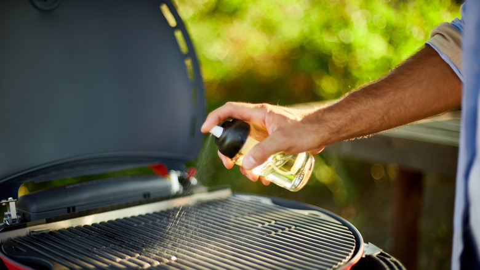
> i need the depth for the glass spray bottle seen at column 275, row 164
101.0 centimetres
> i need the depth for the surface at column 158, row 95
117.8 centimetres
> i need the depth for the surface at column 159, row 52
117.1 centimetres
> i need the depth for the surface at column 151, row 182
112.1 centimetres
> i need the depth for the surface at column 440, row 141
128.6 centimetres
